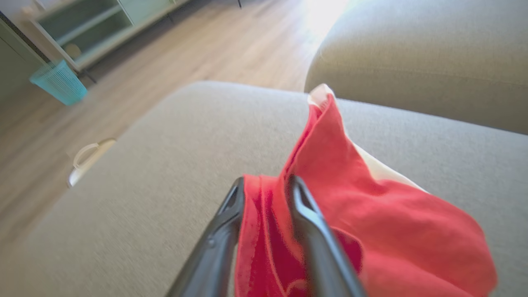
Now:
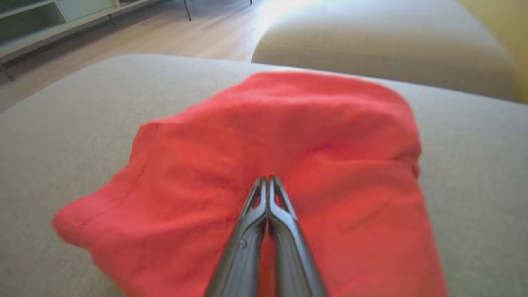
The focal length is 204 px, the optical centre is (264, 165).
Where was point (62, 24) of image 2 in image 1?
[129, 27]
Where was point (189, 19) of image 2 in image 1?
[240, 5]
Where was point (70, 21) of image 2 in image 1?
[135, 23]
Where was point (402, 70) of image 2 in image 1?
[483, 93]
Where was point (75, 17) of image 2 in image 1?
[138, 19]
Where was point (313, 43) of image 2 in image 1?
[378, 62]
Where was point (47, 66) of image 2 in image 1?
[121, 67]
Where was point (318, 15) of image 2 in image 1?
[384, 25]
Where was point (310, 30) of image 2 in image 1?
[375, 47]
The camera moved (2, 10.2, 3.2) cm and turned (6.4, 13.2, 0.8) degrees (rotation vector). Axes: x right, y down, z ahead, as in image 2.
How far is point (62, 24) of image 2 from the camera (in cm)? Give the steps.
Match in image 1: (129, 27)
Lens distortion: too large to triangulate
Depth by eye ≈ 142.5 cm
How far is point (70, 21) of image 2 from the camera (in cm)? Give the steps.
Match in image 1: (135, 23)
Lens distortion: too large to triangulate
Depth by eye ≈ 143.1 cm
